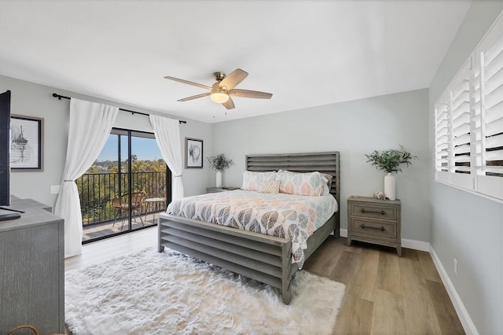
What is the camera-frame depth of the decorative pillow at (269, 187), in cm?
386.5
